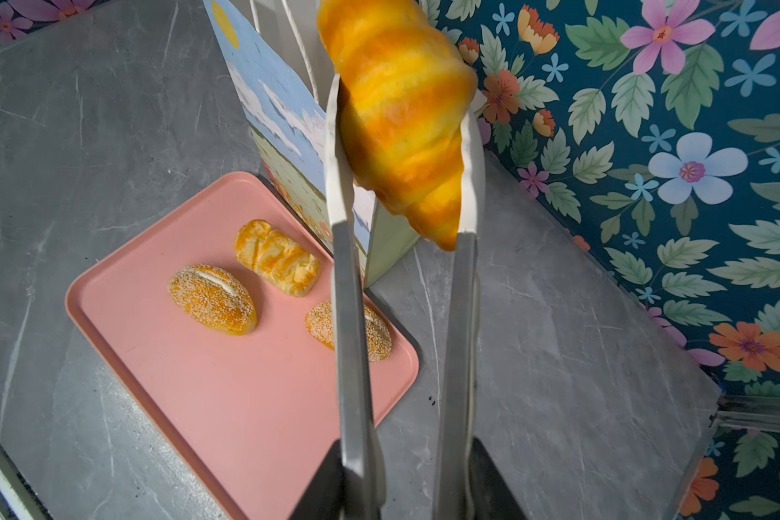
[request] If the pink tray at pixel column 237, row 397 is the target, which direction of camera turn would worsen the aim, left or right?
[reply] right
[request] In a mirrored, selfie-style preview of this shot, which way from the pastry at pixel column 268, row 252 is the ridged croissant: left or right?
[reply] left
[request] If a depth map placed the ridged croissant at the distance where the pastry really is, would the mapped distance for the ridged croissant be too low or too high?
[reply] too high
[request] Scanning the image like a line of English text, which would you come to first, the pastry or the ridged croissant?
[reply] the pastry
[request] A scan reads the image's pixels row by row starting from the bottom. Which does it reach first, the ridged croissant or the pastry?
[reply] the pastry
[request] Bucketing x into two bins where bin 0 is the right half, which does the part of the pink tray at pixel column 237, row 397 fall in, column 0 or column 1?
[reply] column 1
